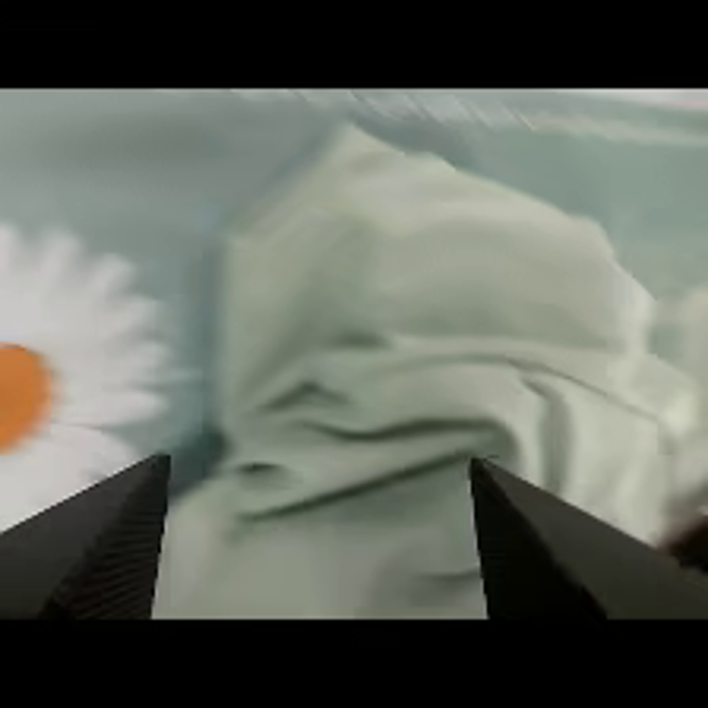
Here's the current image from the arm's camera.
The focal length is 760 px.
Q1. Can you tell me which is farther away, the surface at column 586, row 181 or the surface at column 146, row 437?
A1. the surface at column 586, row 181

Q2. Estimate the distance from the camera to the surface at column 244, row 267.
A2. ~12.0 in

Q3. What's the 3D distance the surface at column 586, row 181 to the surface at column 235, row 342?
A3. ~9.7 in

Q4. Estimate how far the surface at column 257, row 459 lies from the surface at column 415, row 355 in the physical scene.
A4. ~3.9 in

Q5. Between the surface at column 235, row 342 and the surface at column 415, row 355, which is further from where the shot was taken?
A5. the surface at column 415, row 355

